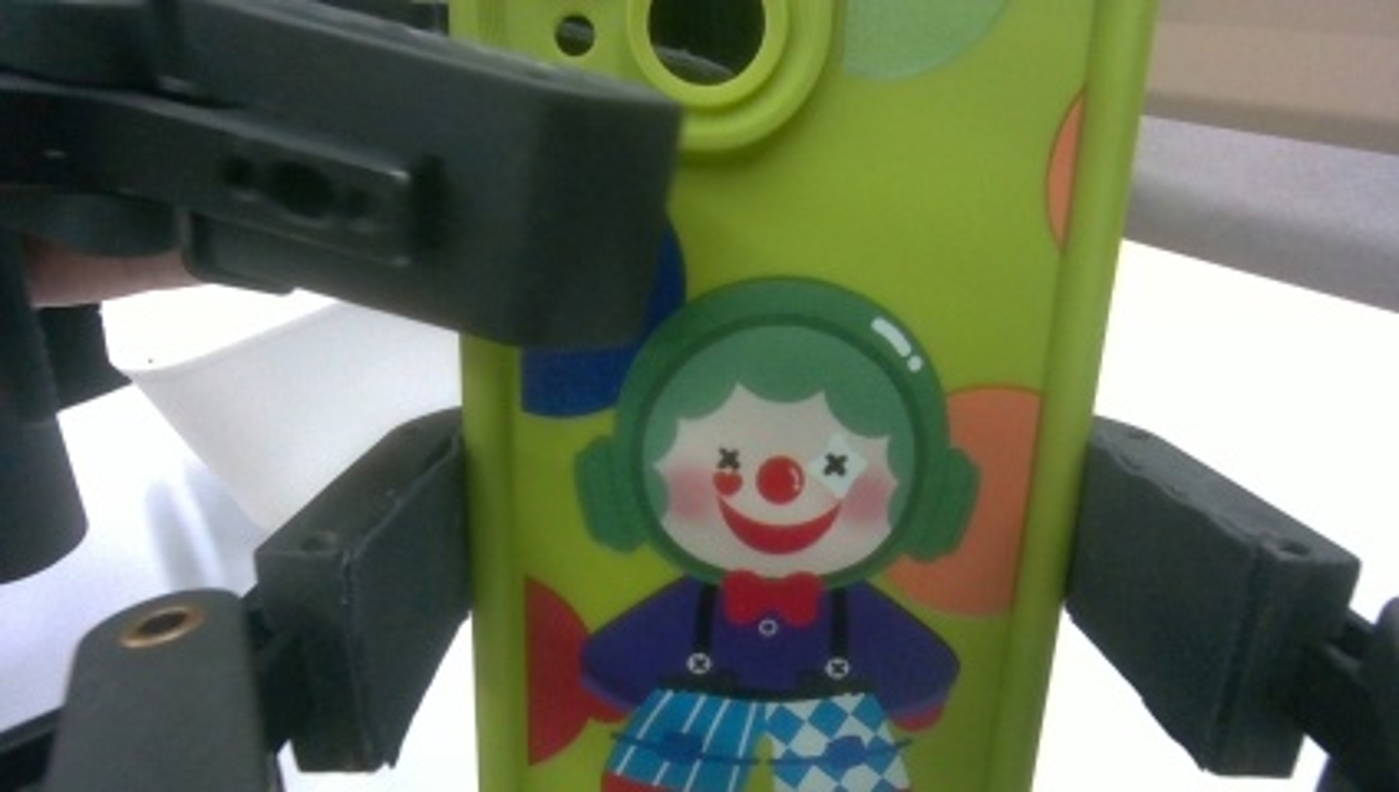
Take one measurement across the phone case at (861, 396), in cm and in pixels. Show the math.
Physical size ≈ 6.6 cm
Edges: (466, 396), (1090, 396)
Size in pixels = 1090 - 466 = 624 px
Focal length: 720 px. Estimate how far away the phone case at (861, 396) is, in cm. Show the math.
Distance = focal length × physical size / size in pixels = 720 × 6.6 / 624 = 7.6 cm
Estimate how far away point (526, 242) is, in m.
0.058
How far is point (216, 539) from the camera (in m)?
0.297
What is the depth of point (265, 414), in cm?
25.4
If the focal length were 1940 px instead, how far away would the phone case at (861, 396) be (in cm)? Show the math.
Distance = focal length × physical size / size in pixels = 1940 × 6.6 / 624 = 20.5 cm
